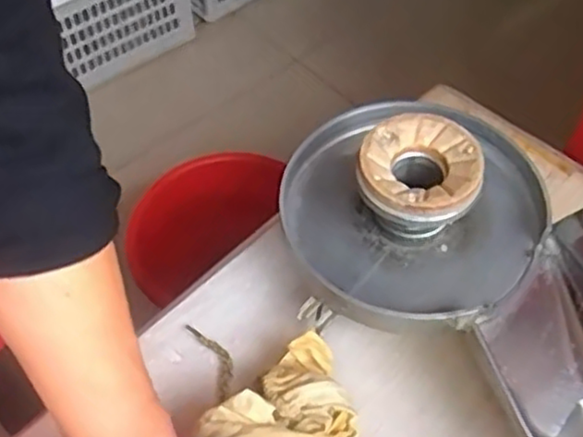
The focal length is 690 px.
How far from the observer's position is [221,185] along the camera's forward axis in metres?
1.101

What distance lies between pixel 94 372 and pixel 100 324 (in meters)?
0.029

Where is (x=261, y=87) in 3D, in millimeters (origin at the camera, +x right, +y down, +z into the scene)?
(-67, -295, 1567)

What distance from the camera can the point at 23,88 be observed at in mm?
298

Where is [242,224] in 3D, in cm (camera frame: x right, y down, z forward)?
(-7.8, 1.0, 109.5)

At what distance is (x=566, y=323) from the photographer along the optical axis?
62.2cm

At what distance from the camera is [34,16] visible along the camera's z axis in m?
0.308

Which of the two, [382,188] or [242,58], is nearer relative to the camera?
[382,188]

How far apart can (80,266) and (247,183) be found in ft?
2.448

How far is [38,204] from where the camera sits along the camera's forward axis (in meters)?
0.332

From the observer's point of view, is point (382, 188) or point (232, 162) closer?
point (382, 188)

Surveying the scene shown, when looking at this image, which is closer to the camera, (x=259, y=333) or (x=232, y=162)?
(x=259, y=333)

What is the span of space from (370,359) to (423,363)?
0.048 m

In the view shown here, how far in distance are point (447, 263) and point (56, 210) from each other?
398 mm

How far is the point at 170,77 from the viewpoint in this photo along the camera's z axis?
155.8 centimetres

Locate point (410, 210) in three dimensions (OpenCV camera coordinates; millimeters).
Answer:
(98, -7, 571)

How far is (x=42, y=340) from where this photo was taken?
1.204 feet

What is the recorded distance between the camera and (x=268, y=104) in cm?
153.2

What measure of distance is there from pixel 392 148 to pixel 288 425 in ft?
0.829

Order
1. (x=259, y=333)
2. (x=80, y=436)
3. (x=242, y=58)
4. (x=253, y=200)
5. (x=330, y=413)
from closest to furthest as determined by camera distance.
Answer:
(x=80, y=436) < (x=330, y=413) < (x=259, y=333) < (x=253, y=200) < (x=242, y=58)

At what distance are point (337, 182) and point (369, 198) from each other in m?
0.094

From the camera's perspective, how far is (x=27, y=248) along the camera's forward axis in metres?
0.338

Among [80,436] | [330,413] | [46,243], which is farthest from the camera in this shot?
[330,413]
